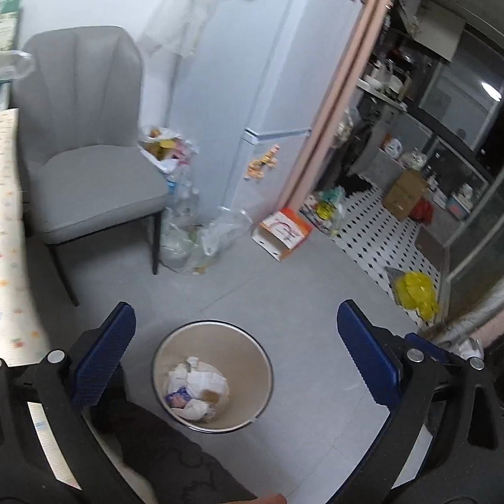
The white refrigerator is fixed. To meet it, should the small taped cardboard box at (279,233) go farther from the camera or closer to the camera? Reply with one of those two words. closer
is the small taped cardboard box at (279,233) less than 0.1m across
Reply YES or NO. NO
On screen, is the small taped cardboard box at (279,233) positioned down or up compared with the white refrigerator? down
